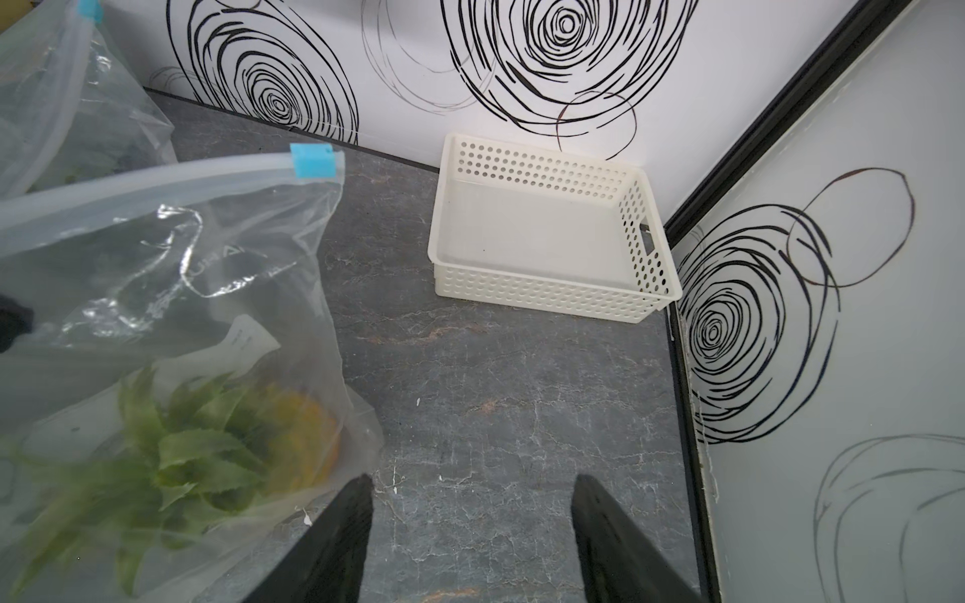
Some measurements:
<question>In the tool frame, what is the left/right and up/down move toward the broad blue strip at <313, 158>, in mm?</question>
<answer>It's 60 mm to the left and 76 mm up.</answer>
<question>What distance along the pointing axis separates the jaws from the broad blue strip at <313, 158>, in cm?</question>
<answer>Something like 6.9 cm.</answer>
